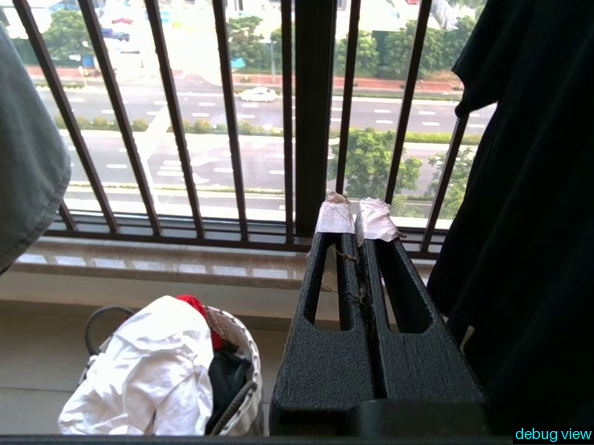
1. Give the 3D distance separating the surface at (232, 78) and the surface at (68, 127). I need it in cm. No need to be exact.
50
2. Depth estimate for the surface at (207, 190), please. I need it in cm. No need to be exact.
127
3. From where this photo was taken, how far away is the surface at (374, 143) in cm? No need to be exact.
106
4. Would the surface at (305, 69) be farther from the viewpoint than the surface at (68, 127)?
no
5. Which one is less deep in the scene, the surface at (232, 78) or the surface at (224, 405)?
surface at (224, 405)
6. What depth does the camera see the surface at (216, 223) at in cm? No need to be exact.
135
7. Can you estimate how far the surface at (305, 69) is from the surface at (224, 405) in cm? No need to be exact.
74
